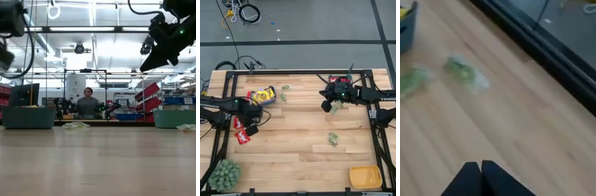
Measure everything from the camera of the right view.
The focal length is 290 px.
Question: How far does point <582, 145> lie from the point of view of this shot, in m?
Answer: roughly 0.339 m

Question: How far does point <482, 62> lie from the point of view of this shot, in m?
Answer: roughly 0.407 m

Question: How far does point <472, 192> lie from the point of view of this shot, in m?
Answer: roughly 0.076 m

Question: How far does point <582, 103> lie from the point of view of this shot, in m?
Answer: roughly 0.383 m

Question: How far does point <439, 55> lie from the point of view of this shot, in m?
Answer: roughly 0.404 m

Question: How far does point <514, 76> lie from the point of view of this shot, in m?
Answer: roughly 0.398 m

